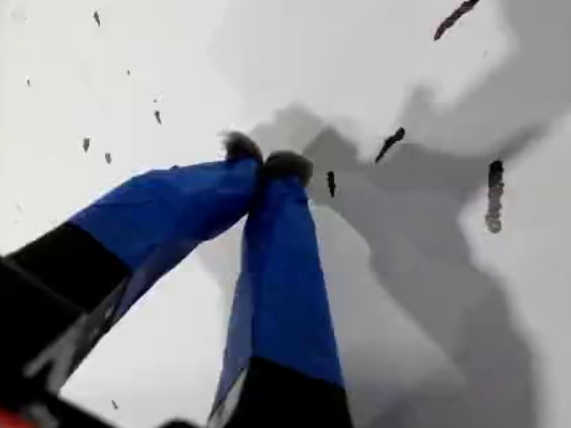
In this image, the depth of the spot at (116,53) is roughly 8.0 in.
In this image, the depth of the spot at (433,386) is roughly 7.1 in.
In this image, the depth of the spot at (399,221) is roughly 6.8 in.
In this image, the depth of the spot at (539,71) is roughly 5.9 in.
